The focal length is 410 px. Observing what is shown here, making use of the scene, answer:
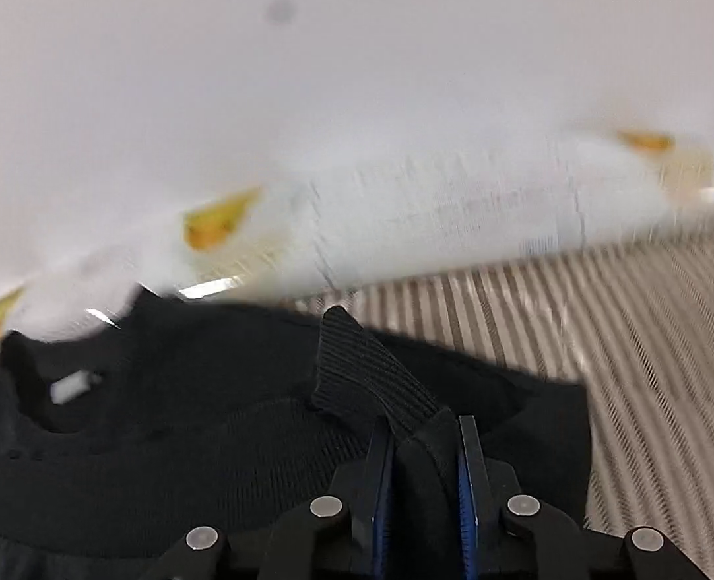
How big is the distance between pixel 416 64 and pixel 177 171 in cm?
13.7

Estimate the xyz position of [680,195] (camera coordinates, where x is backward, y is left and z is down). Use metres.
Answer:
(-0.159, -0.165, -0.055)

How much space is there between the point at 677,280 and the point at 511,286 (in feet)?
0.288

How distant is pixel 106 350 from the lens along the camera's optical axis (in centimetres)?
18.8

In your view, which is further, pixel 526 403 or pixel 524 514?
pixel 526 403

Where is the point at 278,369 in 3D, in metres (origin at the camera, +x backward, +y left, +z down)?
(-0.156, 0.031, 0.030)

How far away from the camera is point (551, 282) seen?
17.1 cm

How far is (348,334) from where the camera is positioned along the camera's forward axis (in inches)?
5.48

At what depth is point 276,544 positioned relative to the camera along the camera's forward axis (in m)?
0.064

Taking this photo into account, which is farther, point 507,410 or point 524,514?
point 507,410

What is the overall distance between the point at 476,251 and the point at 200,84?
160 millimetres

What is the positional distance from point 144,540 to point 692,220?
0.989ft

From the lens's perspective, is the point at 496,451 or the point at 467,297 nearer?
the point at 496,451

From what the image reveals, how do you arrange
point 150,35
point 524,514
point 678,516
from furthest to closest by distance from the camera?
point 150,35, point 678,516, point 524,514

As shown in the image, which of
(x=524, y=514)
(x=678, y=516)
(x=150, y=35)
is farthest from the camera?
(x=150, y=35)

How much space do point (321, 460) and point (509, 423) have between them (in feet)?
0.212

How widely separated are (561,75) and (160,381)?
9.82 inches

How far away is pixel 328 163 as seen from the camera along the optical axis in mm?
211

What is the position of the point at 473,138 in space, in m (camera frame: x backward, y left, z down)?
(-0.201, -0.059, -0.082)

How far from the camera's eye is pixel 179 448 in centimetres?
14.2

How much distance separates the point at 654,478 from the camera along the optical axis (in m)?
0.103

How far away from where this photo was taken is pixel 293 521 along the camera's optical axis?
0.070 metres

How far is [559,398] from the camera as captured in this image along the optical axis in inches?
5.09
